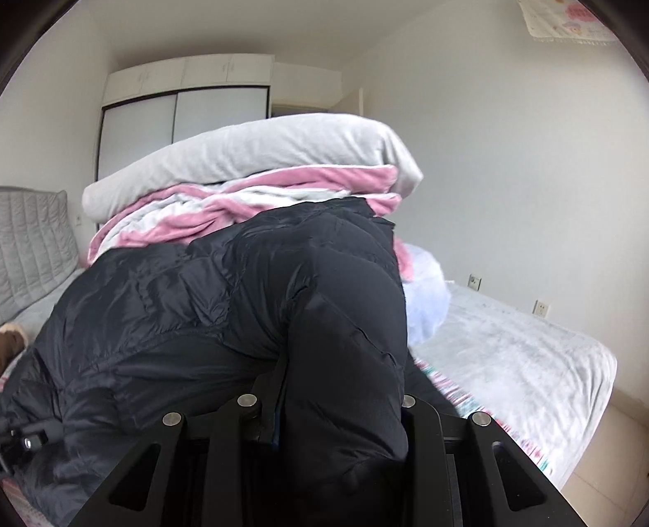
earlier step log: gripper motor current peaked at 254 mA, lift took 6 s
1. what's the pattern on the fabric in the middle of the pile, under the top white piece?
pink and white stripes
2. Need depth of the stacked bedding @ column 253, row 178 from the camera.
The camera sees the stacked bedding @ column 253, row 178 at a depth of 45.3 cm.
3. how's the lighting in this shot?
fairly bright, soft indoor light
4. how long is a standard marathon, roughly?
about 42.2 km
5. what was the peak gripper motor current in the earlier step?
It peaked at 254 mA.
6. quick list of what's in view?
A black puffer jacket, a pile of folded bedding, a bed, a padded headboard, white cabinets, wall outlets and the black gripper.
